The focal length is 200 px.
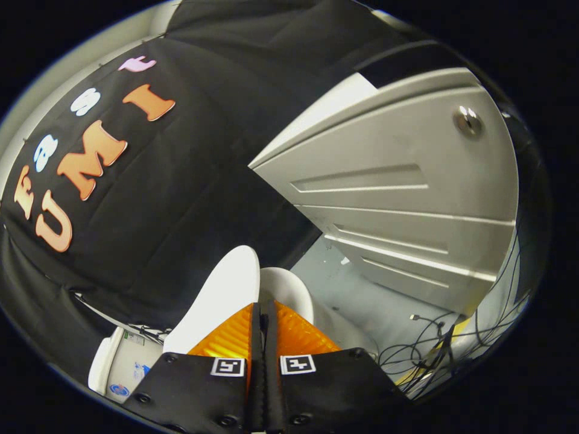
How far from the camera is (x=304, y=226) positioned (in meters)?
1.049

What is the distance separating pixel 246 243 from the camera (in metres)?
0.945

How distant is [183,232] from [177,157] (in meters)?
0.397

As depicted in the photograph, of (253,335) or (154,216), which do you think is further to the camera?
(154,216)

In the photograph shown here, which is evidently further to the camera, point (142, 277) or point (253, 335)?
point (142, 277)

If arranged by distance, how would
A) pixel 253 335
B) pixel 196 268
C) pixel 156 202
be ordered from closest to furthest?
1. pixel 253 335
2. pixel 156 202
3. pixel 196 268

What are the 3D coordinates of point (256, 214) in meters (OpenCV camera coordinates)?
(-0.156, -0.016, 0.937)

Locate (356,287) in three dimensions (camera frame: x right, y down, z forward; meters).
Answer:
(0.231, 0.263, 0.597)

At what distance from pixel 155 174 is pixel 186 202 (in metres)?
0.210

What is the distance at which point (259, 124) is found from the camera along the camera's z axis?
0.856m

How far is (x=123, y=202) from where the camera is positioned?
0.654 m

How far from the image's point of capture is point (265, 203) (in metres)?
0.944

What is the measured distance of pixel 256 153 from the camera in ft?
2.883

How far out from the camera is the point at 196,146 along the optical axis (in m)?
0.756

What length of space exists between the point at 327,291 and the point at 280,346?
25.53 inches

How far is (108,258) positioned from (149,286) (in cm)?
29.0

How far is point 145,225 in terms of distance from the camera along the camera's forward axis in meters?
0.725
